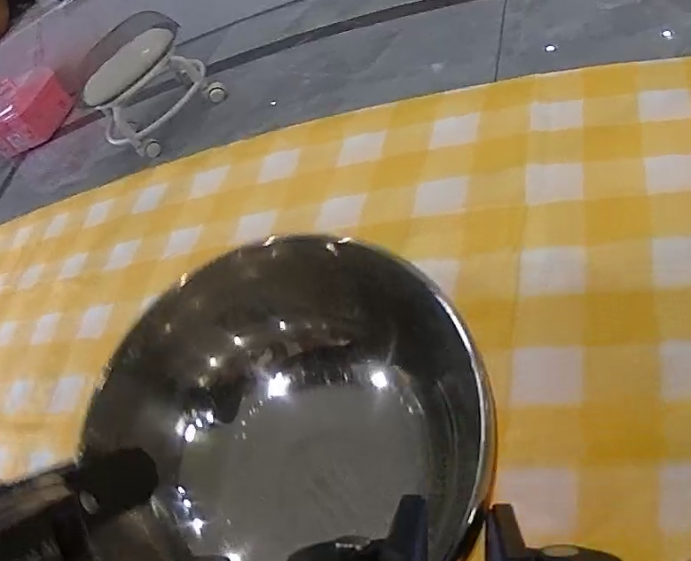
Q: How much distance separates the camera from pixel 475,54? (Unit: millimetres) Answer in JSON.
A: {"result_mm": 1126}
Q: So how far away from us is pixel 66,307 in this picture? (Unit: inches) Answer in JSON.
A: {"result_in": 18.4}
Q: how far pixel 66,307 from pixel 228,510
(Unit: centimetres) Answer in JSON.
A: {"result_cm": 33.8}
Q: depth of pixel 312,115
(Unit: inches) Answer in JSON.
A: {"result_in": 47.8}
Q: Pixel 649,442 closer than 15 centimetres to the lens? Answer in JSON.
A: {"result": false}
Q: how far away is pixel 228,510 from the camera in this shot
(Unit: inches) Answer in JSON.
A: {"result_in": 7.1}
